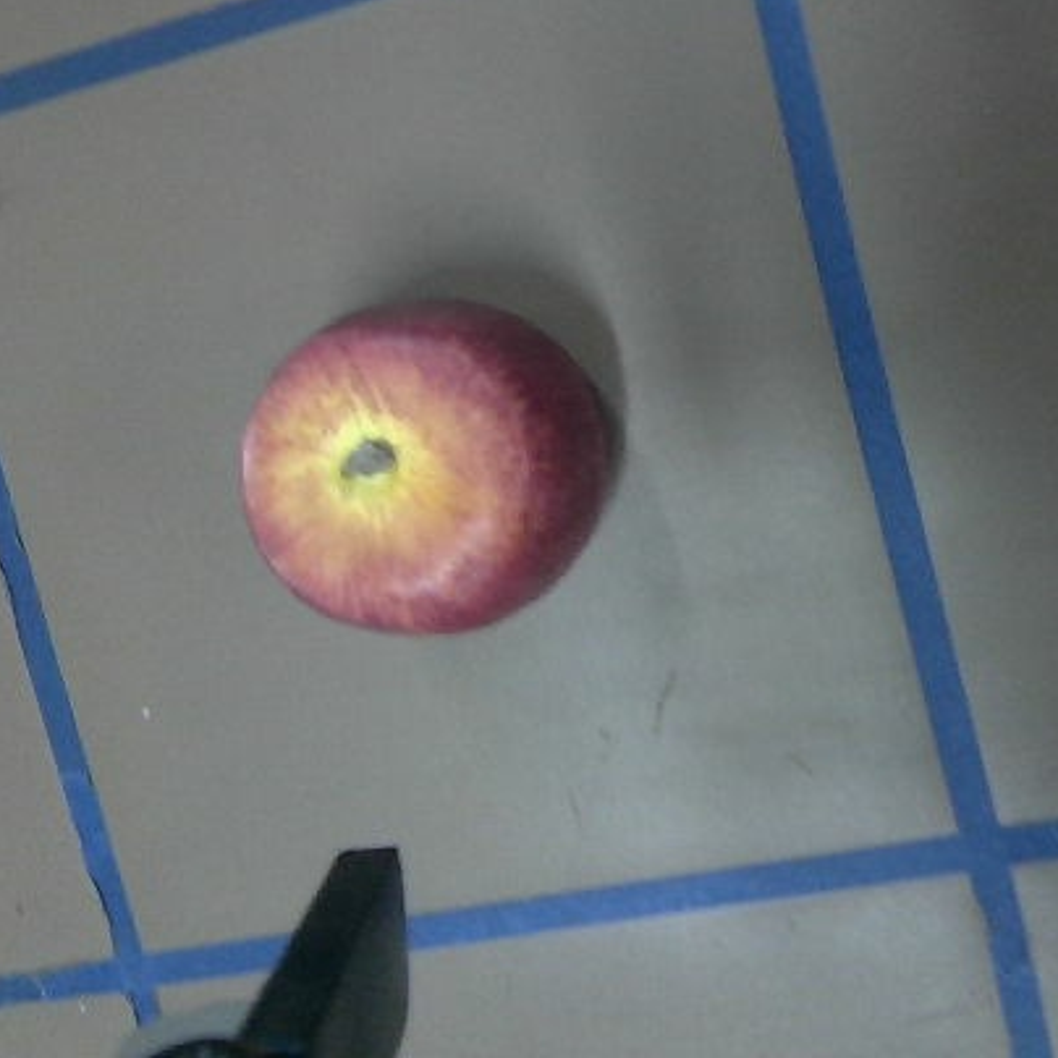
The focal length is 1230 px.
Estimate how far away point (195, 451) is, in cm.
32.5
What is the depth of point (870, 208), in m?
0.29
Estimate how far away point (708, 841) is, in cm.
32.3
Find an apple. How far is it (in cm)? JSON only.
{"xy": [430, 443], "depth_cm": 25.7}
